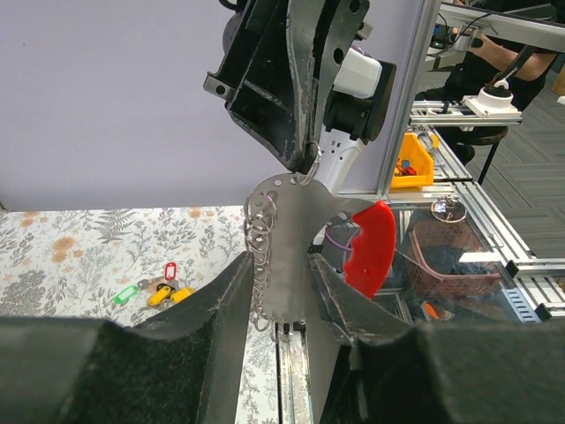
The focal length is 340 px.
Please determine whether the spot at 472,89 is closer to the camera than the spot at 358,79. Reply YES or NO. NO
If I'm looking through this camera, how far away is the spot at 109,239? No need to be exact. 0.79 meters
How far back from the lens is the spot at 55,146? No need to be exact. 0.81 meters
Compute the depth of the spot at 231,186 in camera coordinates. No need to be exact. 0.92 meters
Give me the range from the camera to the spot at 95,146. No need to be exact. 0.81 meters
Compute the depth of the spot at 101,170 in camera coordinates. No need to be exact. 0.86 meters
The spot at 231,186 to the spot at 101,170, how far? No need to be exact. 0.33 meters
